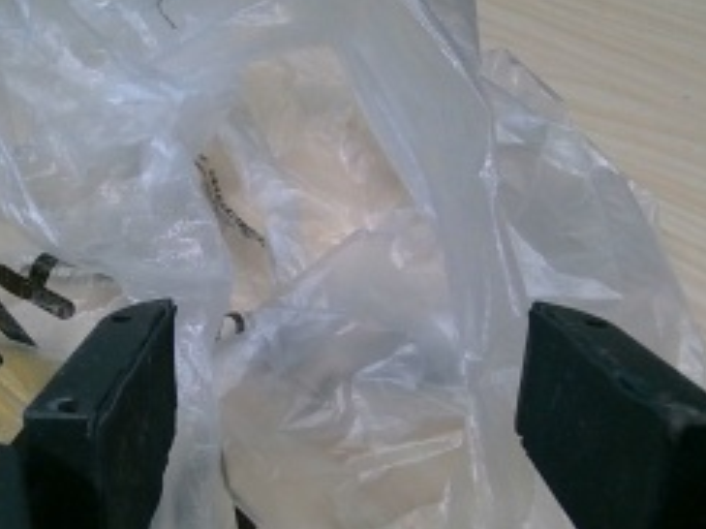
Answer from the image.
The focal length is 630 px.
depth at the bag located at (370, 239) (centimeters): 20.9
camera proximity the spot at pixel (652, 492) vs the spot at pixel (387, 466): spot at pixel (652, 492)
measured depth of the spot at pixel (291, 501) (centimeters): 17.7
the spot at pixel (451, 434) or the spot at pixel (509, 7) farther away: spot at pixel (509, 7)
